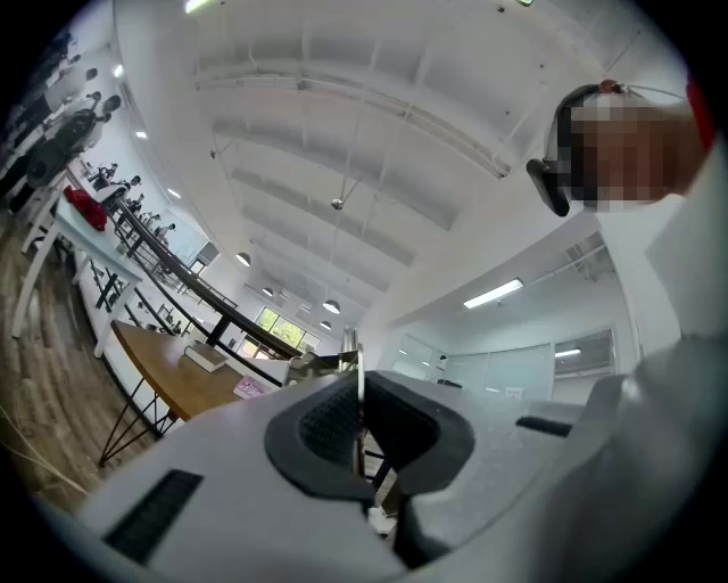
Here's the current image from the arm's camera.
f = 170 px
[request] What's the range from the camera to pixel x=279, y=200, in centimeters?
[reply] 385.4cm or so.
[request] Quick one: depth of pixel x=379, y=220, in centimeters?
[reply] It's roughly 335.2cm from the lens.
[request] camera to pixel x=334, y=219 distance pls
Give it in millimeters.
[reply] Approximately 3773mm.
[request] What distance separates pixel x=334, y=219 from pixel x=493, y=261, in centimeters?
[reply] Somewhere around 334.6cm.
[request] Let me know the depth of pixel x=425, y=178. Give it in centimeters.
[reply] The camera is 222.0cm from pixel x=425, y=178.
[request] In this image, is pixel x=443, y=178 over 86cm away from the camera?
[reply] Yes.
